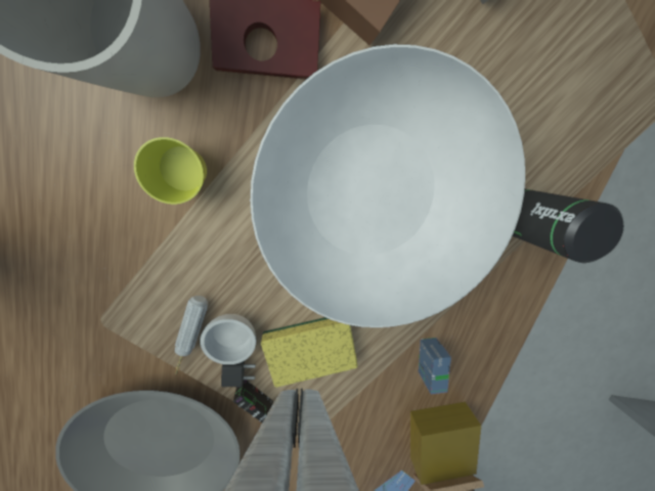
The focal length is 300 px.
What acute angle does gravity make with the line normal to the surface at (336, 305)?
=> Approx. 74 degrees.
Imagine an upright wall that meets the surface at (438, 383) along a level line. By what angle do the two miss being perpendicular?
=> Approx. 0 degrees.
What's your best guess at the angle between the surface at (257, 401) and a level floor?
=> Approx. 89 degrees.
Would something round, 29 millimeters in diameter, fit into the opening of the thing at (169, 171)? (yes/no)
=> Yes.
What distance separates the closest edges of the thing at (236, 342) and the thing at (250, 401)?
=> Approx. 46 millimeters.
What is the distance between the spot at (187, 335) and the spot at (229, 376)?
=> Approx. 78 millimeters.
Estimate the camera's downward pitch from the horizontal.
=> Approx. 71 degrees.
